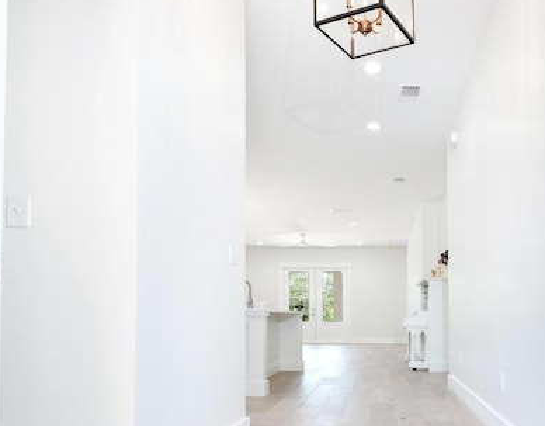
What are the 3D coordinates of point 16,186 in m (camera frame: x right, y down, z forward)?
(-0.90, -0.09, 2.73)

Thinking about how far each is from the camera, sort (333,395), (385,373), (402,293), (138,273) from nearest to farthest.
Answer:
1. (138,273)
2. (333,395)
3. (385,373)
4. (402,293)

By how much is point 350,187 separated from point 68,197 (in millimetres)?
7222

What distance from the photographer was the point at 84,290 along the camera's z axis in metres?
2.67

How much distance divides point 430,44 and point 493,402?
8.48 ft

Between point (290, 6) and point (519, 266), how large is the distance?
2.36 metres

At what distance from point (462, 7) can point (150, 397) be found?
353cm

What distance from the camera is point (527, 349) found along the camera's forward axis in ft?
12.4

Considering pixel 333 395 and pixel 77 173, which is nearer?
pixel 77 173

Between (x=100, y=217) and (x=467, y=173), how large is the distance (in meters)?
3.96

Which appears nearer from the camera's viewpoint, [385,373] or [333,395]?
[333,395]

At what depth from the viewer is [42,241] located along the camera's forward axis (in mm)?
2693

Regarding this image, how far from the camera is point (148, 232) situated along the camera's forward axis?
2.81 m

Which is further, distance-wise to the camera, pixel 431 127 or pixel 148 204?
pixel 431 127

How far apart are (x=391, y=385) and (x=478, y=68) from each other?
10.8 ft

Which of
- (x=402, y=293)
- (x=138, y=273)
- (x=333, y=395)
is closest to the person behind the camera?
(x=138, y=273)

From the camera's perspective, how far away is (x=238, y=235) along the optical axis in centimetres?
452

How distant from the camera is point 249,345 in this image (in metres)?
6.61

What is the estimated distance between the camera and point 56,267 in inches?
106

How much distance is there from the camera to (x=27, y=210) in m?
2.70

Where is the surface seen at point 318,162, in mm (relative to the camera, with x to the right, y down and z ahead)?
(503, -557, 8474)

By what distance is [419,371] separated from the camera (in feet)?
28.9

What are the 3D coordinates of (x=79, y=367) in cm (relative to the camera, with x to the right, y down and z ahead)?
(-65, 52, 264)
